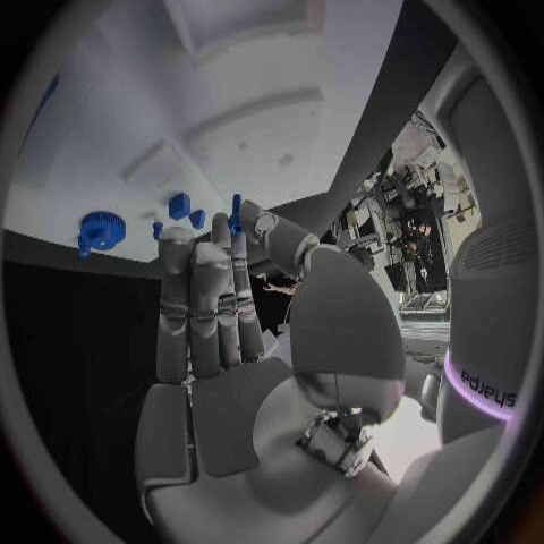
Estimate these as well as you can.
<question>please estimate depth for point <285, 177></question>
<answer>186 millimetres</answer>
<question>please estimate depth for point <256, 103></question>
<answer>87 millimetres</answer>
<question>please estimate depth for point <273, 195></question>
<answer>222 millimetres</answer>
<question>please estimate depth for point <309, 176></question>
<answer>201 millimetres</answer>
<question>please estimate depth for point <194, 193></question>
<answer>157 millimetres</answer>
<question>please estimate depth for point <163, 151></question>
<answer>94 millimetres</answer>
